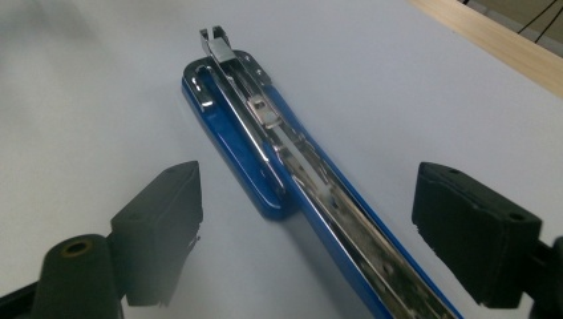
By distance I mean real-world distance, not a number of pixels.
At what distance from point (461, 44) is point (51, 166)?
13.32 inches

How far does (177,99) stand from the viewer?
210mm

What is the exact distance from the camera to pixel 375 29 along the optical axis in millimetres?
272

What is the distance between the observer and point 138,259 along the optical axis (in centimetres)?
6.1

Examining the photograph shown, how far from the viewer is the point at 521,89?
0.766 feet

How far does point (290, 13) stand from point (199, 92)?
14.7cm

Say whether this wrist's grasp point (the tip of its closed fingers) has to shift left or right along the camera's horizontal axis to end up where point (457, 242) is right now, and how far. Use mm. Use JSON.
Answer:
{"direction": "right", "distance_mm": 39}

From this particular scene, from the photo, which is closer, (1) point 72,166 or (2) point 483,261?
(2) point 483,261

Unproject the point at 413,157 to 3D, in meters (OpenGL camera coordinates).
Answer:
(0.087, 0.001, -0.190)

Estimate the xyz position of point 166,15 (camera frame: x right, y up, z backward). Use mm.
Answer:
(-108, 136, -272)

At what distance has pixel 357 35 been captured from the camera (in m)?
0.266

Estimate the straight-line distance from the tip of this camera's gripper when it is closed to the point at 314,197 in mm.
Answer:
25

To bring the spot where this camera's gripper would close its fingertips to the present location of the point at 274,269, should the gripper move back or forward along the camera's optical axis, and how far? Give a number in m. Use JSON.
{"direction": "forward", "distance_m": 0.034}

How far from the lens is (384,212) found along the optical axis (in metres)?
0.167

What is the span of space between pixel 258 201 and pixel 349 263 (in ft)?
0.201

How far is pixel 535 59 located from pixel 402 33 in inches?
5.78

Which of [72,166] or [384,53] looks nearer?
[72,166]

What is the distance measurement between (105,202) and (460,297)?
194 mm

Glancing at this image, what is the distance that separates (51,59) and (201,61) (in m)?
0.128

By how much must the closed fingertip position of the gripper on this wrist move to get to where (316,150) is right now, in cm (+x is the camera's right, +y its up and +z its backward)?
(0.9, 1.1, -3.6)

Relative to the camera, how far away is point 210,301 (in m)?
0.136

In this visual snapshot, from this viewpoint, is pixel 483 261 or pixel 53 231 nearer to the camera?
pixel 483 261

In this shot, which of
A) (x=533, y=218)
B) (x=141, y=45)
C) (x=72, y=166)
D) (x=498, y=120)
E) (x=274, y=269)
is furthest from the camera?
(x=141, y=45)

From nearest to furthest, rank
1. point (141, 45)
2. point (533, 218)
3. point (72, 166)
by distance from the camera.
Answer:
point (533, 218) < point (72, 166) < point (141, 45)

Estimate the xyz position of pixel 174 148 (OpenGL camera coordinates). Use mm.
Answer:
(-68, 7, -185)

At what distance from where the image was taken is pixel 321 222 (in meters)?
0.129

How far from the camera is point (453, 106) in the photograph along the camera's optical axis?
0.717ft
